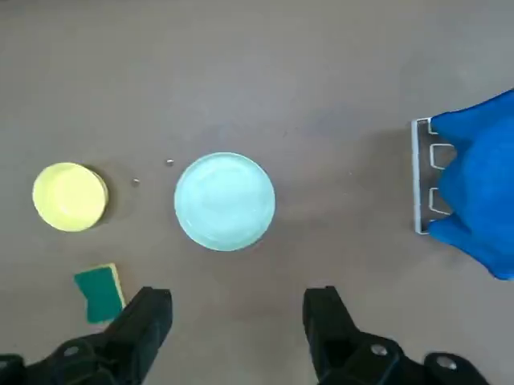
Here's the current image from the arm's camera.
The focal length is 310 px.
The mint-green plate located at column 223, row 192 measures 19 cm across.
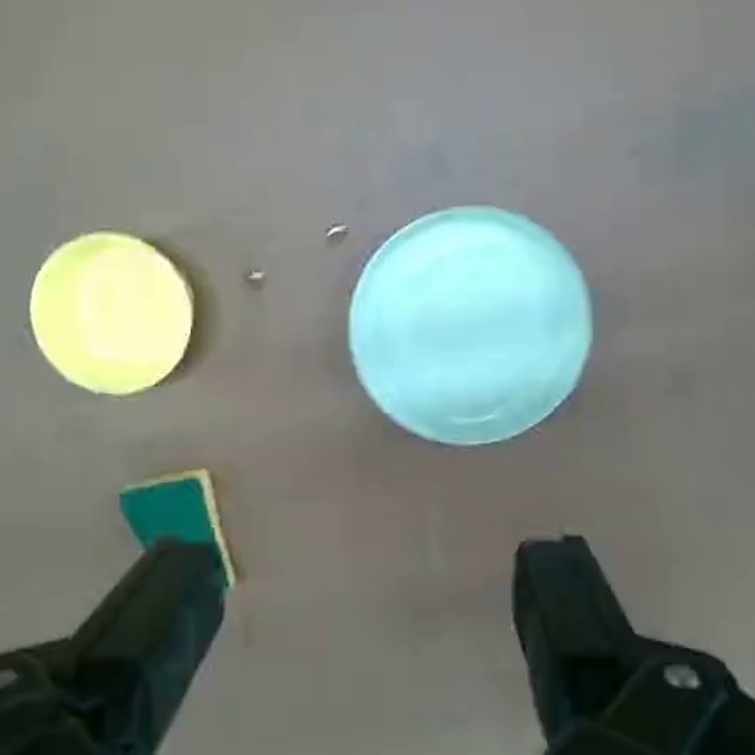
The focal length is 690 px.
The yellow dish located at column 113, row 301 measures 12 cm across.
